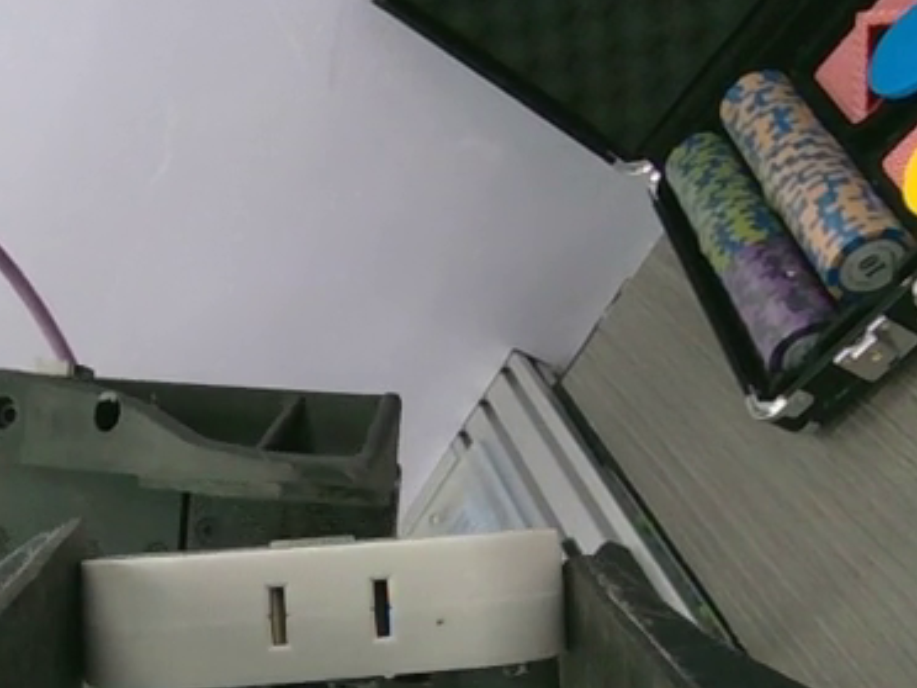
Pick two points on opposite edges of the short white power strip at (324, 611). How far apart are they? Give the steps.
Real size ~ 1.7 cm
Endpoints: (320, 544), (329, 680)
Size in the image = sqrt((329 - 320)**2 + (680 - 544)**2) = 136 px
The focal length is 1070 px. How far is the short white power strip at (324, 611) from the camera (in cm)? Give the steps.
Depth = focal length * real size / size in the image = 1070 * 1.7 / 136 = 13.4 cm
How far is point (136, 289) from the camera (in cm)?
70.1
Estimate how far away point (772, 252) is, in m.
0.504
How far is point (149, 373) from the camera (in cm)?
73.5
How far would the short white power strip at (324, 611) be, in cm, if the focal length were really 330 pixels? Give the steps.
Depth = focal length * real size / size in the image = 330 * 1.7 / 136 = 4.1 cm
